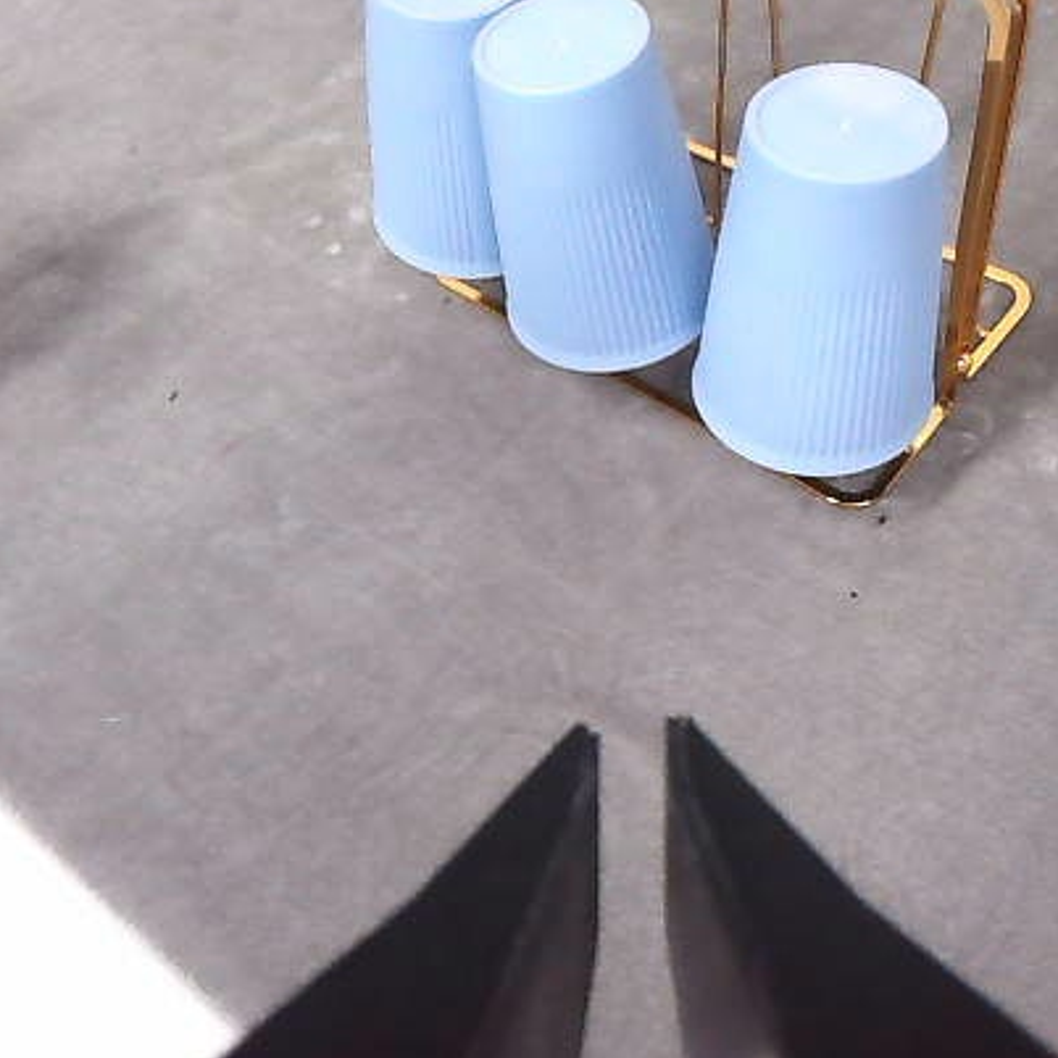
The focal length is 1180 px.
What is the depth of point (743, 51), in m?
0.588
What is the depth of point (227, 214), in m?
0.572
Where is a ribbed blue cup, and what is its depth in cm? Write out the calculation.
Location: (811, 375)
Edge pixels: (807, 475), (836, 65)
Span in the image = √((836 − 807)² + (475 − 65)²) = 411 px
True span ≈ 12.2 cm
Distance = focal length × true span / span in the image = 1180 × 12.2 / 411 = 35.0 cm
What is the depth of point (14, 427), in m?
0.509
